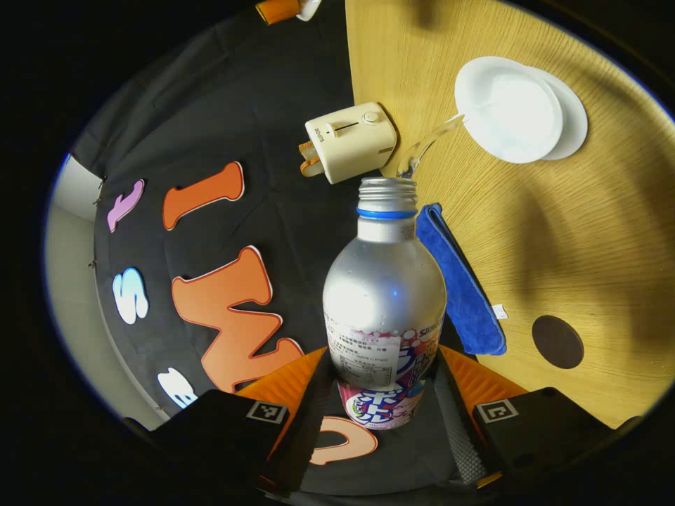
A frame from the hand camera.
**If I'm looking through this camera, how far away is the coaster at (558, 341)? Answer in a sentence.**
Looking through the camera, the coaster at (558, 341) is about 17.2cm away.

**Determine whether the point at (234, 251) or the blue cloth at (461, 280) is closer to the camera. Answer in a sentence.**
Between the point at (234, 251) and the blue cloth at (461, 280), the one more in the foreground is the blue cloth at (461, 280).

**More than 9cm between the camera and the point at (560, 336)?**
Yes.

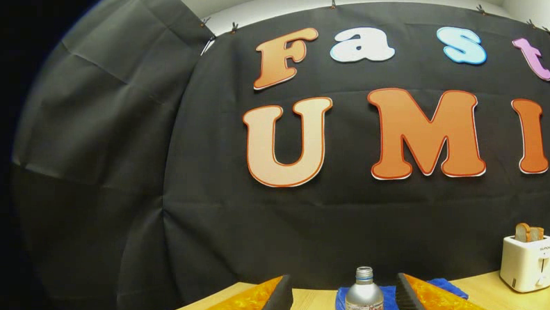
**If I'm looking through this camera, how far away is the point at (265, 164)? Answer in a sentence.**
Looking through the camera, the point at (265, 164) is about 78.5cm away.

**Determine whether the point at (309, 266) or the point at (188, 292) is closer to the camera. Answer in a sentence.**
Between the point at (309, 266) and the point at (188, 292), the one more in the foreground is the point at (309, 266).

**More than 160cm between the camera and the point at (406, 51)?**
No.

